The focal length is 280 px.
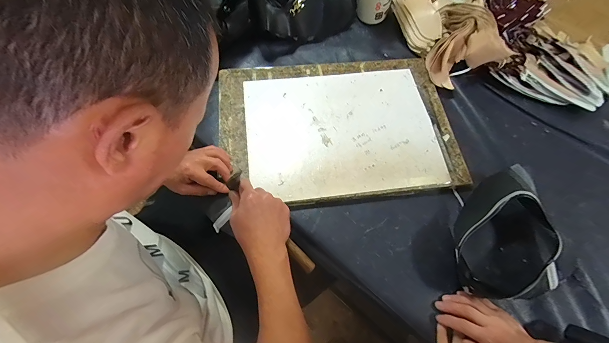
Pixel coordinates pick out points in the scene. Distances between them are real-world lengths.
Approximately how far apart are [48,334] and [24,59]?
18.6 centimetres

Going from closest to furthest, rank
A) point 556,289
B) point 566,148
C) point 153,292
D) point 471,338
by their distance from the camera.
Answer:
point 153,292 < point 471,338 < point 556,289 < point 566,148

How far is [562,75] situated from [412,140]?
36.7 cm

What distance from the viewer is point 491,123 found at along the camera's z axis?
0.607m

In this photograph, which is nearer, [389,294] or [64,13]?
[64,13]

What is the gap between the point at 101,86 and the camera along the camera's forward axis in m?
0.166

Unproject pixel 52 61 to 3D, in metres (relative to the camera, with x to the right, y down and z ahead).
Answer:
(-0.134, -0.059, 0.148)

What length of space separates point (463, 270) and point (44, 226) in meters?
0.567

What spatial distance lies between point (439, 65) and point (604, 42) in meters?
0.480

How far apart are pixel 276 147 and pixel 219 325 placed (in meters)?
0.359

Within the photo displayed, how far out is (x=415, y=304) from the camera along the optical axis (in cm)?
46.5

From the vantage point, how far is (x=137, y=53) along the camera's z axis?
0.169 meters

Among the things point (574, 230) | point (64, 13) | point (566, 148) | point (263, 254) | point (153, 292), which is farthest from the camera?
point (566, 148)

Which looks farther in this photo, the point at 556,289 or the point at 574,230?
the point at 574,230

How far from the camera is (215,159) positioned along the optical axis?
0.494m

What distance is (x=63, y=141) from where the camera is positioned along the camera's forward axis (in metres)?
0.174

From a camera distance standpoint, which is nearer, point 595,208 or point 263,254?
point 263,254

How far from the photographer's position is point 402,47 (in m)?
0.692

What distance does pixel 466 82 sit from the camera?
638mm

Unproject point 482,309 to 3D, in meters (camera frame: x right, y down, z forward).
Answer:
(0.278, 0.214, 0.433)

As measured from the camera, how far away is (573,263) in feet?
1.570

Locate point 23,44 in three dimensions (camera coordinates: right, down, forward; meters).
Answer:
(-0.141, -0.064, 0.140)

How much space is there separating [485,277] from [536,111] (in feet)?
1.291
